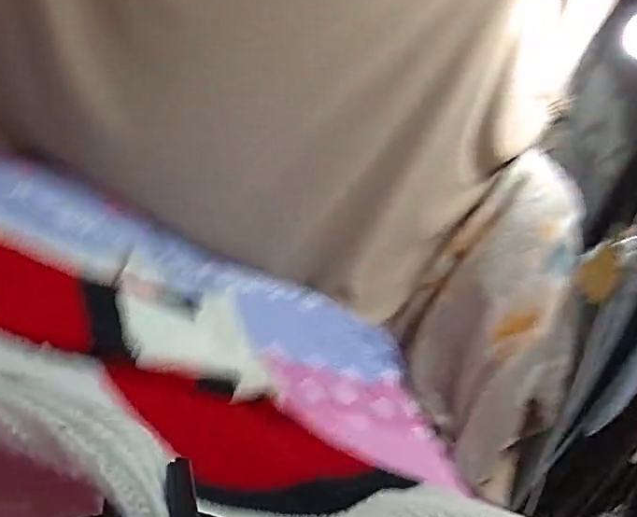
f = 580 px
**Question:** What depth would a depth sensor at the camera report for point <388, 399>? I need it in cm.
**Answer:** It's 94.0 cm away.

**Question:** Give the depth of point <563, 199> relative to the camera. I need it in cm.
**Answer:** It's about 107.8 cm away.

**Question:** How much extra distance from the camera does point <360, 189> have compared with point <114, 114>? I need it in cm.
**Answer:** Point <360, 189> is farther by 28.2 cm.

